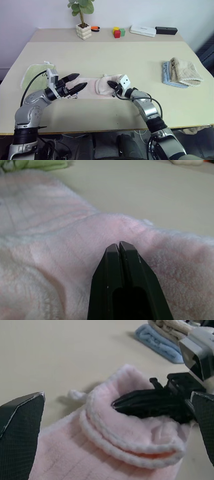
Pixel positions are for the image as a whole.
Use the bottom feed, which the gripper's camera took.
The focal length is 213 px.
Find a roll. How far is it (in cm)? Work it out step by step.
Location: (131, 436)
Edge pixels: (44, 428), (180, 465)
Size in pixels = √((180 - 44)² + (465 - 428)²) = 141 px
True size ≈ 13.6 cm
Distance from the camera = focal length · true size / size in pixels = 213 · 13.6 / 141 = 20.5 cm
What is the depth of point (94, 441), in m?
0.19
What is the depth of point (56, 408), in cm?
23.0
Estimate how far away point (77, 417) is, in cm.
22.0
